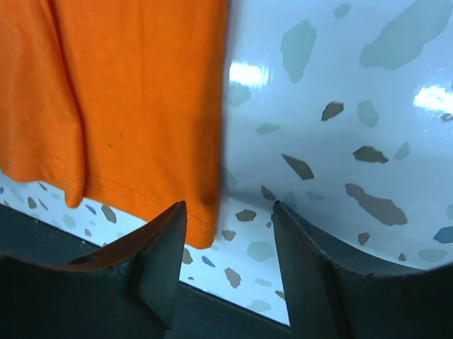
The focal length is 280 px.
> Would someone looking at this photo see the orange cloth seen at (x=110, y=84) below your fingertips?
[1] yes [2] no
2
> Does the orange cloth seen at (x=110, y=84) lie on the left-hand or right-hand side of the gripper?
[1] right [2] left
2
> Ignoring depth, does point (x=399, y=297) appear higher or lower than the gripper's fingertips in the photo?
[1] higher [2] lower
2
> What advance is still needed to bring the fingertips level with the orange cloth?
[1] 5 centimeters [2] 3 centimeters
1
